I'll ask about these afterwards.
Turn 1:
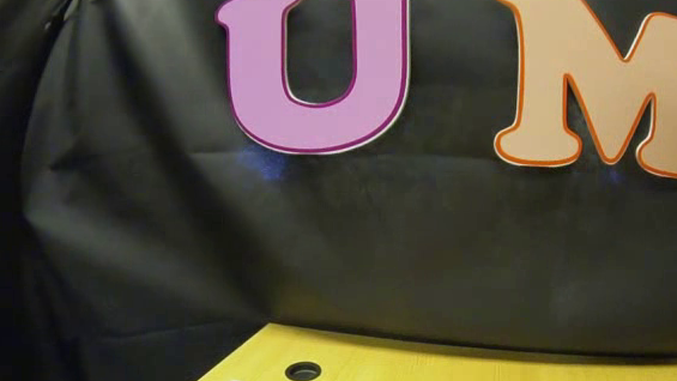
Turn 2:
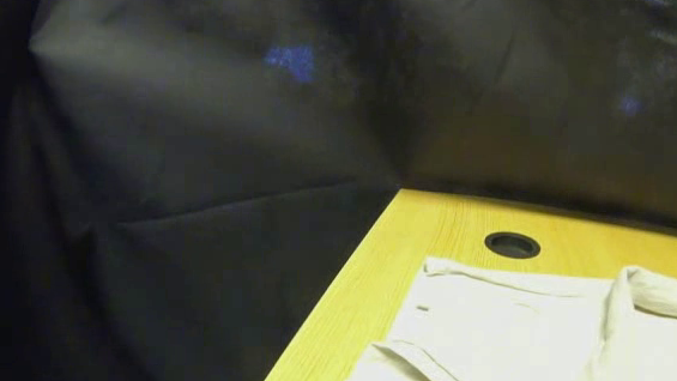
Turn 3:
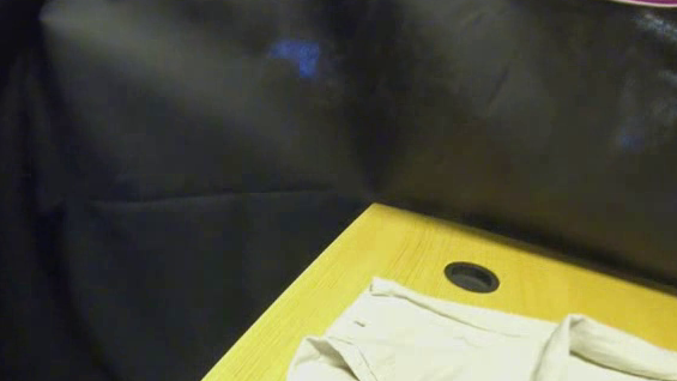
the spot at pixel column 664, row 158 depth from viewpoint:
30.1 centimetres
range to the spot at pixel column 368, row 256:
37.1 centimetres
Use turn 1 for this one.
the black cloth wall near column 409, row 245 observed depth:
50.6 centimetres
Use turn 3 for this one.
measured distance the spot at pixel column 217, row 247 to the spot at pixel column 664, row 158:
52.8 centimetres
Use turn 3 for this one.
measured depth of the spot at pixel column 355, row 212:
46.8 centimetres
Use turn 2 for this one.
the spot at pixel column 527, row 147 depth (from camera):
38.9 centimetres
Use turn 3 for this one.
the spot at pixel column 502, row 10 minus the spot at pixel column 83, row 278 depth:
-12.1 centimetres
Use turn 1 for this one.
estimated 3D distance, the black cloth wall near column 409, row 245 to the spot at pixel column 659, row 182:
35.8 centimetres
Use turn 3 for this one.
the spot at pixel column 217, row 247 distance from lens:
45.7 centimetres
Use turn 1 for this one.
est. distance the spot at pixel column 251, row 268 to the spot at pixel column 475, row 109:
43.3 centimetres
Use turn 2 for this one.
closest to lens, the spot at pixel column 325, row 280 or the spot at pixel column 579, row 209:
the spot at pixel column 579, row 209
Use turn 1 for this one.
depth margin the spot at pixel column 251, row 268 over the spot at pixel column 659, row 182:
23.9 centimetres
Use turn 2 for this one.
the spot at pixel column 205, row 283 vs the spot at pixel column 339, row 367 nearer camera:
the spot at pixel column 339, row 367
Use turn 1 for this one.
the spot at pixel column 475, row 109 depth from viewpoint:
44.2 centimetres
